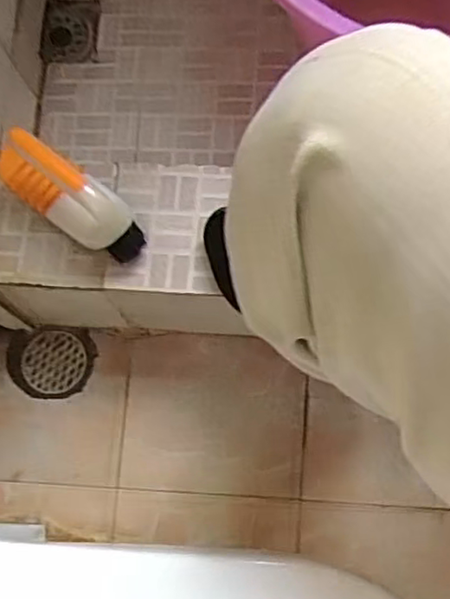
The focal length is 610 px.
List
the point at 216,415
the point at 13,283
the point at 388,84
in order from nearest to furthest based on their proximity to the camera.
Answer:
the point at 388,84, the point at 13,283, the point at 216,415

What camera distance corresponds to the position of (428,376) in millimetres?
253

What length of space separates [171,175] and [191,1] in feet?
0.92

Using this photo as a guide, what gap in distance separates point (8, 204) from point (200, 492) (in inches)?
16.57

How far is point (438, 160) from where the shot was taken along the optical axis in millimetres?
230

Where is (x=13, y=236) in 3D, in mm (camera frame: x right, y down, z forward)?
(-239, -67, 749)

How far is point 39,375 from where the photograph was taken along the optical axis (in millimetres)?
863

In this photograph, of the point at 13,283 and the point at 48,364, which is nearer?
the point at 13,283

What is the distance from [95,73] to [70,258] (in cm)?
28.0

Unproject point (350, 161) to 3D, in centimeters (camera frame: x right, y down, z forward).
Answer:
(4.7, -5.0, 23.4)

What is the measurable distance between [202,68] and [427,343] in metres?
0.69

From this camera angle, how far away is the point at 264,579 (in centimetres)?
42.8

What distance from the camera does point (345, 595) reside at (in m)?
0.42

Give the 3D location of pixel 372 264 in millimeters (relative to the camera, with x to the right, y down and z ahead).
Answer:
(58, -13, 240)

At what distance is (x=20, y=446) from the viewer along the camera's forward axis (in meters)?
0.83

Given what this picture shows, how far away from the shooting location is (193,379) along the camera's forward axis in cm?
83.9

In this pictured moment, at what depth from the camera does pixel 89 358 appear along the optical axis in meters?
0.86

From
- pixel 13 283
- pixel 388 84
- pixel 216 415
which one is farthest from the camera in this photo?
pixel 216 415

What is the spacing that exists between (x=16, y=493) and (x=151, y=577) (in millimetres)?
439

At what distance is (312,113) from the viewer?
0.25m

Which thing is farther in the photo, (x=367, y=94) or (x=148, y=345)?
(x=148, y=345)

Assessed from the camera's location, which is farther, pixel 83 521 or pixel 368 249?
pixel 83 521

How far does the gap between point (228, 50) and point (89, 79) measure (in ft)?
0.60
